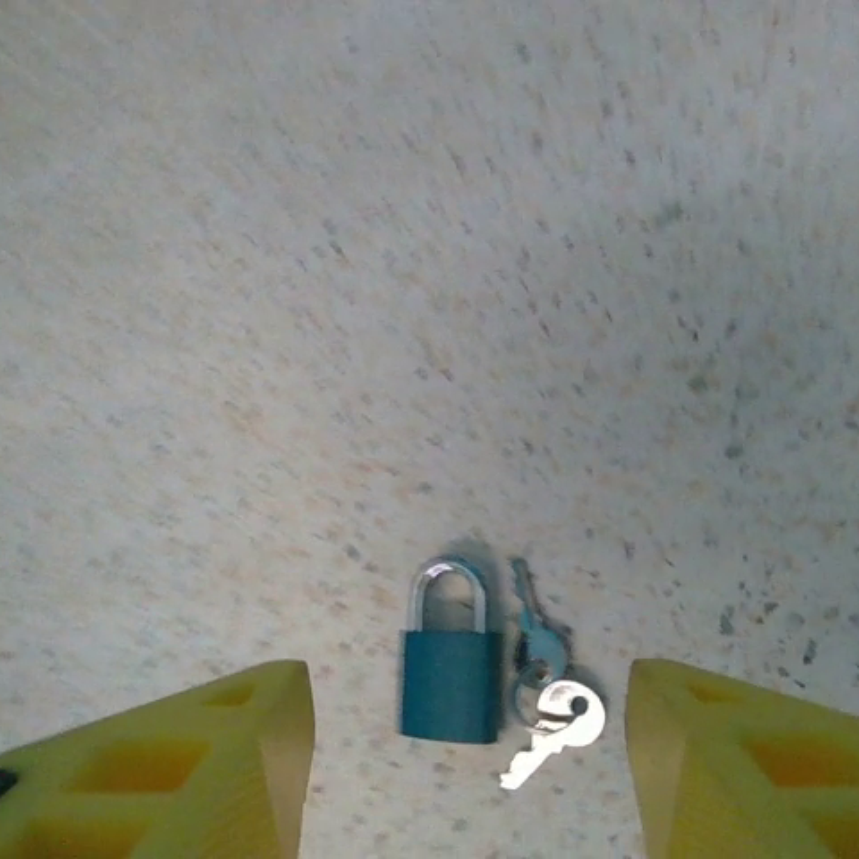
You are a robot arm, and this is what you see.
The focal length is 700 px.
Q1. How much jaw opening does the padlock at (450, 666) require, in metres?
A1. 0.024 metres

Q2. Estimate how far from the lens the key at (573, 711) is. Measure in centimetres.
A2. 15.6 centimetres

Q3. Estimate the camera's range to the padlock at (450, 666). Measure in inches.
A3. 6.3 inches

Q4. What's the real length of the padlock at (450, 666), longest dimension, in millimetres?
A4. 41 millimetres

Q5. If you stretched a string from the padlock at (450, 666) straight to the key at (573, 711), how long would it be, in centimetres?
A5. 2.9 centimetres

